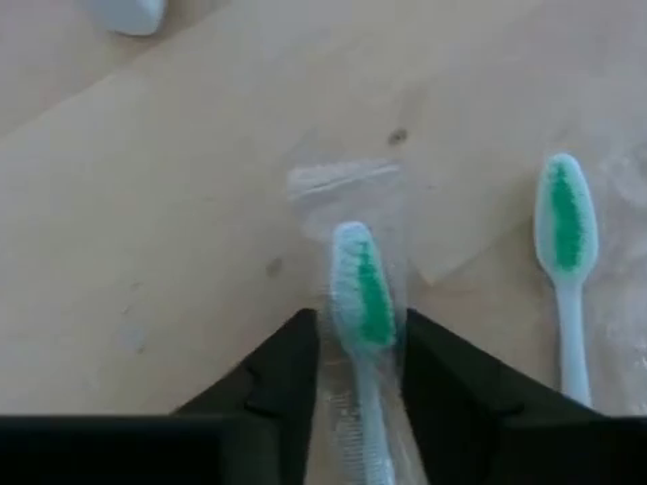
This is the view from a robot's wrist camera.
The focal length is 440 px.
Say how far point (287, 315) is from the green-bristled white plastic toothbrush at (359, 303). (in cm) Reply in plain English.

Straight-line distance, point (287, 315) to the green-bristled white plastic toothbrush at (359, 303): 1.9 cm.

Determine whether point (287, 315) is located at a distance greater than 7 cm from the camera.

yes

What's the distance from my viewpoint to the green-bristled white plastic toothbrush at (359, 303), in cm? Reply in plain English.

The estimated depth of the green-bristled white plastic toothbrush at (359, 303) from the camera is 10.3 cm.

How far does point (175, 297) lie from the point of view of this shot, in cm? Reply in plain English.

The z-distance from the camera to point (175, 297) is 10.7 cm.

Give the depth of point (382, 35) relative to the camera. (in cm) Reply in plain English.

In camera coordinates, point (382, 35) has a depth of 11.8 cm.

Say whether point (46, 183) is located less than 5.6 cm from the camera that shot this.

no

